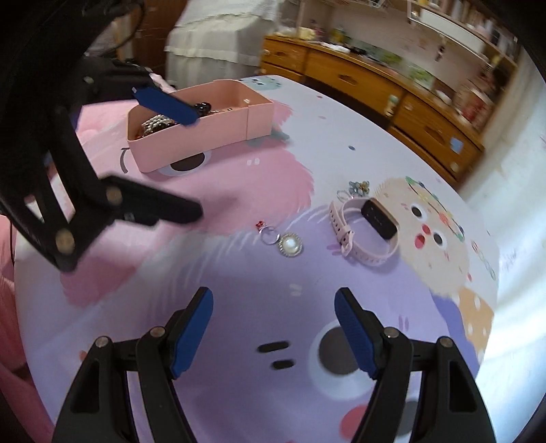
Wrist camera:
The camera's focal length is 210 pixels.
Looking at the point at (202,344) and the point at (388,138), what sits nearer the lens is the point at (202,344).
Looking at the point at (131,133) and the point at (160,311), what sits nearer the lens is the point at (160,311).
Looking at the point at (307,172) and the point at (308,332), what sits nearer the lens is the point at (308,332).
